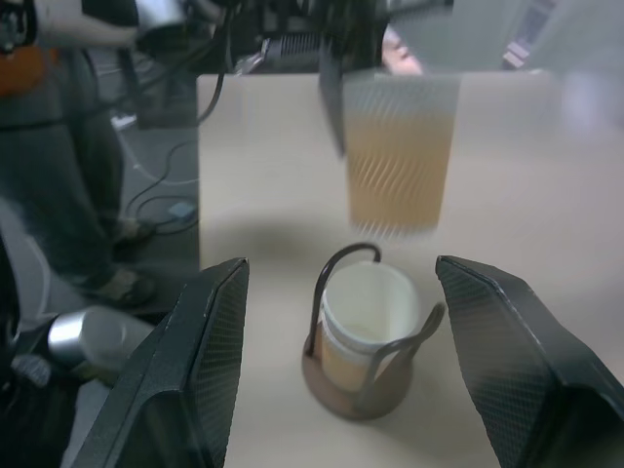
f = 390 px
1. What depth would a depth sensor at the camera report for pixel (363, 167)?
0.222 meters.
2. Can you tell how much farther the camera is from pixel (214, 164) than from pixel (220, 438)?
0.451 meters.
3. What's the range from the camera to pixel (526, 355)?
0.065 meters.
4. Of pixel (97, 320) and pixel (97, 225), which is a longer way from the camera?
Pixel (97, 225).
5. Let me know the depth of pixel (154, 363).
0.064 meters.
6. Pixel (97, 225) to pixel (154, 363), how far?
1.135 meters.
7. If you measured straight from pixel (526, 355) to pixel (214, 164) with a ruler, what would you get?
0.501 meters.
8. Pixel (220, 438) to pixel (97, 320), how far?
0.447 meters.
